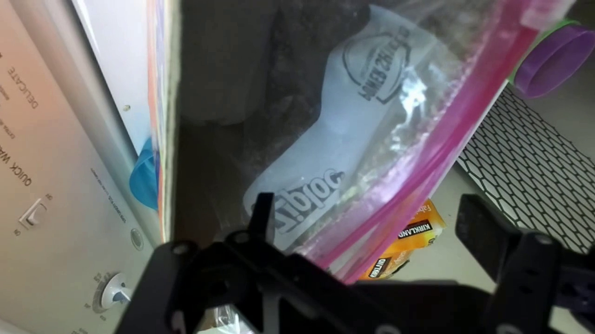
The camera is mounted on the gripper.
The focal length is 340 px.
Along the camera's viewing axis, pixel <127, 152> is 14.4 inches out.
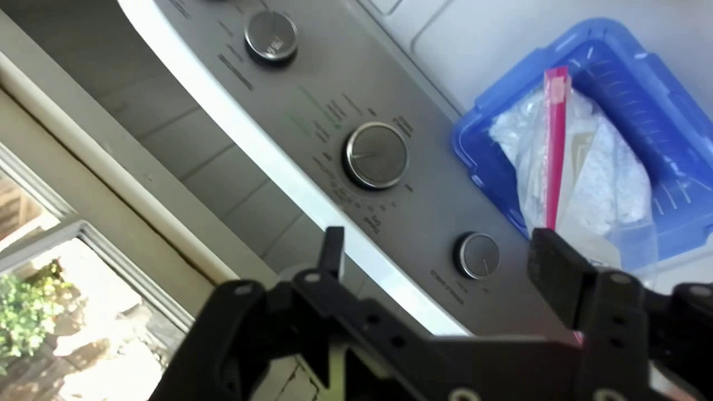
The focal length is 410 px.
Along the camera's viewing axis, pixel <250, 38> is 15.2 inches out.
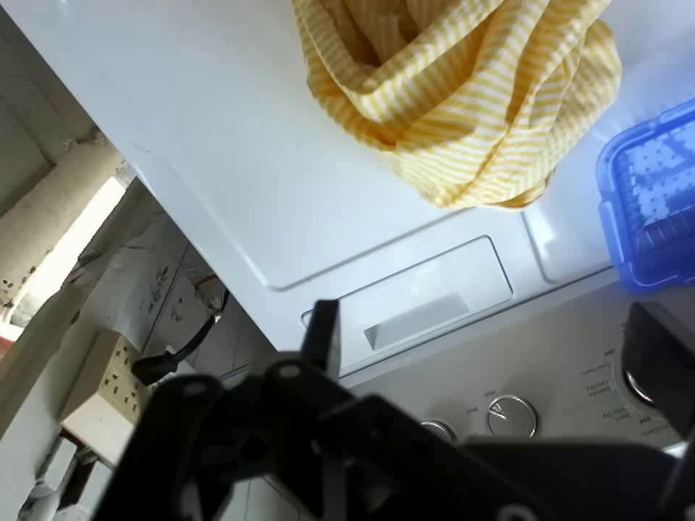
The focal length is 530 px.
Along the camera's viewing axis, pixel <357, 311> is 22.8 inches out.
